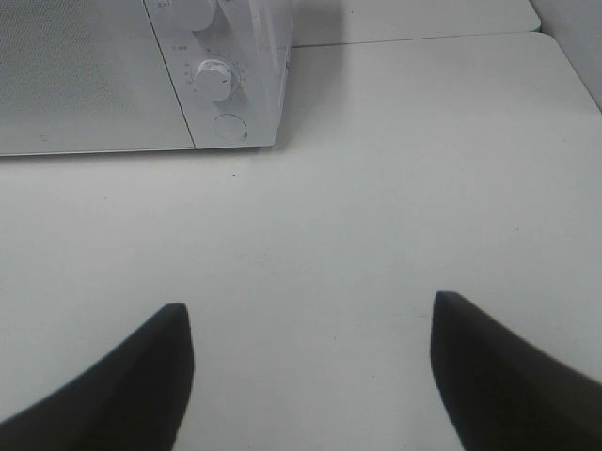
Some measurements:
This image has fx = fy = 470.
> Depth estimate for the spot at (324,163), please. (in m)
0.530 m
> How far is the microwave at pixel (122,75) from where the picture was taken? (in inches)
18.2 in
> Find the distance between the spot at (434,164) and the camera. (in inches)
20.3 in
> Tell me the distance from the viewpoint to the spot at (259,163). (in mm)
540 mm
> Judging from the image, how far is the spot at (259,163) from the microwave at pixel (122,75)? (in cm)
16.7 cm
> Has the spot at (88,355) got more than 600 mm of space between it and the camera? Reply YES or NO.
NO
